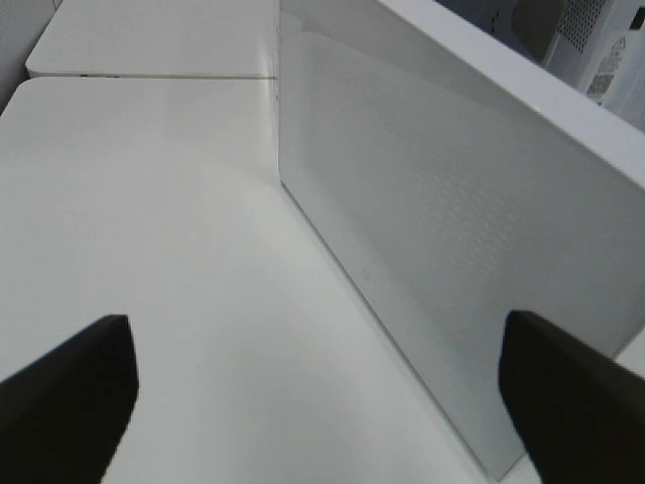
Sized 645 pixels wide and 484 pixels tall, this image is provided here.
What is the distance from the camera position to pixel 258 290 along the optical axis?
43.8 cm

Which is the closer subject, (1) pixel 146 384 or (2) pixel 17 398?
(2) pixel 17 398

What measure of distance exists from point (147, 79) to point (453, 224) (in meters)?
0.53

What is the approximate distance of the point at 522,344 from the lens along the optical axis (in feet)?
0.36

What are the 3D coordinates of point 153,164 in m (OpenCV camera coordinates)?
(-0.183, -0.060, 0.546)

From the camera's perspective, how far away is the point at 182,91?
0.65 m

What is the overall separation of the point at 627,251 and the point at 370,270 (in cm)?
22.8

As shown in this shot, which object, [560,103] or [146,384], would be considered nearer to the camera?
[560,103]

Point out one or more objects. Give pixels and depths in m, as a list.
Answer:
- open door (454, 231): 0.283 m

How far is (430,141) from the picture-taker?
0.28 metres

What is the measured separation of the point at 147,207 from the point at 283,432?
265mm

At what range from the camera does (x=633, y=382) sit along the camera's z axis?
86 mm

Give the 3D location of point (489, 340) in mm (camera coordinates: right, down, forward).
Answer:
(96, 69, 286)

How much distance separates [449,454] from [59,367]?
12.75 inches

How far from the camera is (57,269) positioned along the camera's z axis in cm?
44.2

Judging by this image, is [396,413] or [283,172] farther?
[283,172]

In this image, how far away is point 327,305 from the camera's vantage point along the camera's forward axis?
0.43 metres

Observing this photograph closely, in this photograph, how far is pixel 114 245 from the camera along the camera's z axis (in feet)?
1.52
